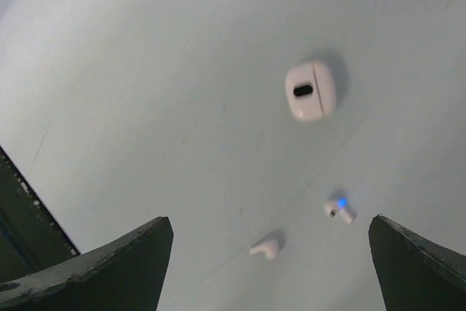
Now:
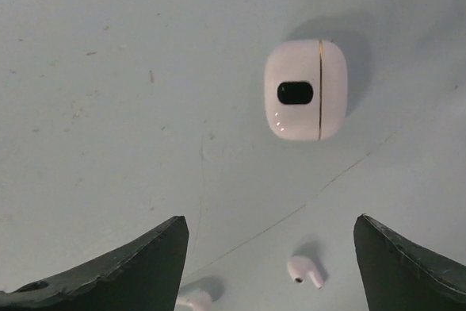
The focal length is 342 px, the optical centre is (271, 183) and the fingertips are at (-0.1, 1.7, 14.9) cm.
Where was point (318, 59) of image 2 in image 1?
[312, 70]
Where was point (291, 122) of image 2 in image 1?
[304, 109]
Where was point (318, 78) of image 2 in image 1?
[314, 80]
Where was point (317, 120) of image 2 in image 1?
[319, 105]
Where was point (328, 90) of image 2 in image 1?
[322, 86]
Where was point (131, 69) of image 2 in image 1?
[213, 106]
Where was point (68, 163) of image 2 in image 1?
[181, 169]
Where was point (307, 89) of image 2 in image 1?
[309, 87]
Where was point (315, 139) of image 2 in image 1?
[321, 117]
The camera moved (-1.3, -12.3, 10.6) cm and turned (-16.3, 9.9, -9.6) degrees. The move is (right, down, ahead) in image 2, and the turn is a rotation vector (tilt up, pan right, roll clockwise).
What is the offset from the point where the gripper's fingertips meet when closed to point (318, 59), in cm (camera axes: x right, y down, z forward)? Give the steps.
Match in image 1: (312, 70)
Lens distortion: small
Corrected for the turn = (312, 70) rotated by (16.3, -9.9, 9.6) degrees = (284, -45)
Shift in y = -45 − 59 = -104 px
Pixels from centre = -45 − 183 = -228 px
Depth = (focal length × move down − pixels from centre × move ahead) / shift = (342 × (-12.3) − (-228) × 10.6) / (-104) = (-4206.6 − (-2416.8)) / (-104) = -1789.8 / (-104) = 17.2 cm
Right of the camera = (x − centre x) × depth / focal length = (318 − 271) × 17.2 / 342 = 2.4 cm
Down from the camera = (y − centre y) × depth / focal length = (59 − 183) × 17.2 / 342 = -6.2 cm
Offset = (right, down, depth) − fingertips = (2.4, -6.2, 17.2) − (-0.1, 1.7, 14.9) = (2.5, -7.9, 2.3) cm
Between the fingers? no
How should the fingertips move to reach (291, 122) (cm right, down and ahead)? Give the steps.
Match in image 1: (304, 109)
Lens distortion: small
Corrected for the turn = (304, 109) rotated by (16.3, -9.9, 9.6) degrees = (267, 1)
Shift in y = 1 − 122 = -121 px
Pixels from centre = 1 − 183 = -182 px
Depth = (focal length × move down − pixels from centre × move ahead) / shift = (342 × (-12.3) − (-182) × 10.6) / (-121) = (-4206.6 − (-1929.2)) / (-121) = -2277.4 / (-121) = 18.8 cm
Right of the camera = (x − centre x) × depth / focal length = (291 − 271) × 18.8 / 342 = 1.1 cm
Down from the camera = (y − centre y) × depth / focal length = (122 − 183) × 18.8 / 342 = -3.4 cm
Offset = (right, down, depth) − fingertips = (1.1, -3.4, 18.8) − (-0.1, 1.7, 14.9) = (1.2, -5.1, 3.9) cm
Between the fingers? no
